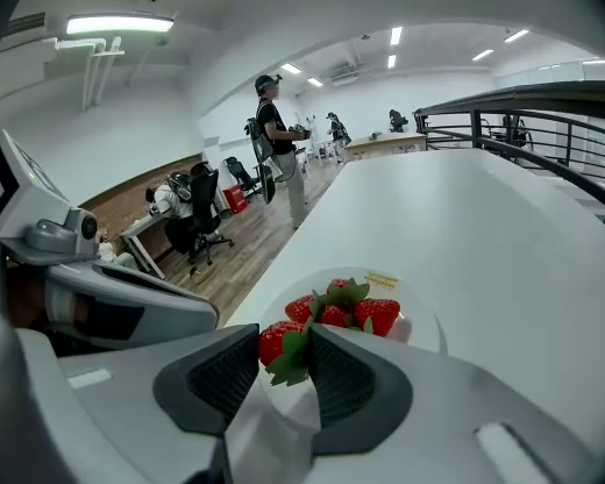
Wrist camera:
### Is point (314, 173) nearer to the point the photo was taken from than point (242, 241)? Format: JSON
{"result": false}

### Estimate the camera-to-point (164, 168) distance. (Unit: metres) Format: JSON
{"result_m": 2.40}

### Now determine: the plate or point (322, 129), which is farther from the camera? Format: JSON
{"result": "point (322, 129)"}

